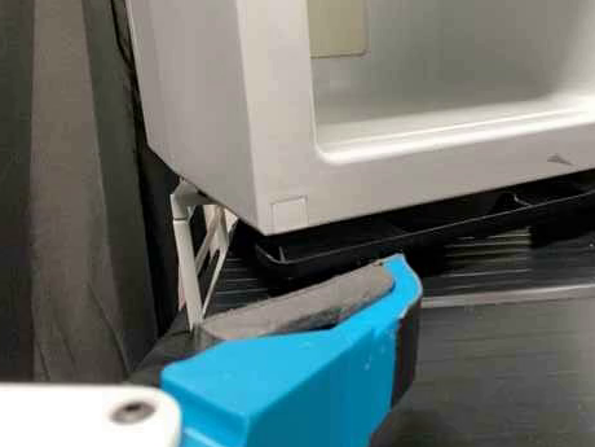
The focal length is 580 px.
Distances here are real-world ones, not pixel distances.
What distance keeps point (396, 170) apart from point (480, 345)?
105 millimetres

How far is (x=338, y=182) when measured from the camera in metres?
0.298

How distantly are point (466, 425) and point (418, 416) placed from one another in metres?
0.017

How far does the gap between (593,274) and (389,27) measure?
380 mm

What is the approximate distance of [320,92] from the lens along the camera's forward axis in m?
0.601

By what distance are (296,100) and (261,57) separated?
0.026 meters

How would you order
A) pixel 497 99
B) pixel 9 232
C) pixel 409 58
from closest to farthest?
pixel 497 99 → pixel 409 58 → pixel 9 232

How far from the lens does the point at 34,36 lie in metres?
0.867

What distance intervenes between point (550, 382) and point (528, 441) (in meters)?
0.037

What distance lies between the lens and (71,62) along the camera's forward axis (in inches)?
35.01

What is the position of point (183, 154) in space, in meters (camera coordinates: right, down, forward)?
(-0.077, -0.047, 0.397)

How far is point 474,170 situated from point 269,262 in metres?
0.134

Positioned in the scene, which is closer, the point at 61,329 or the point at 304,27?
the point at 304,27

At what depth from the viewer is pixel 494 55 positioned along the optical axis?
21.69 inches

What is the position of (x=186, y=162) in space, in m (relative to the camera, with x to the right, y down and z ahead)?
(-0.073, -0.041, 0.390)

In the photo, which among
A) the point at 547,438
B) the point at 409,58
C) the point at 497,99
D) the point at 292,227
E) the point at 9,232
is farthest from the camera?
the point at 9,232

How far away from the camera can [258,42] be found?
0.857 feet

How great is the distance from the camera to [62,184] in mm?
945

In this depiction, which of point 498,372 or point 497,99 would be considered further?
point 497,99

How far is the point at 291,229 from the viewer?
11.66 inches

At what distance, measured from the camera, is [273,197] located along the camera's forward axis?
287 mm

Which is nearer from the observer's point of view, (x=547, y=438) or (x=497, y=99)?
(x=547, y=438)

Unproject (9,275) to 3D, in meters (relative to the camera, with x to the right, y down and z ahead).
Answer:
(-0.449, 0.080, 0.943)
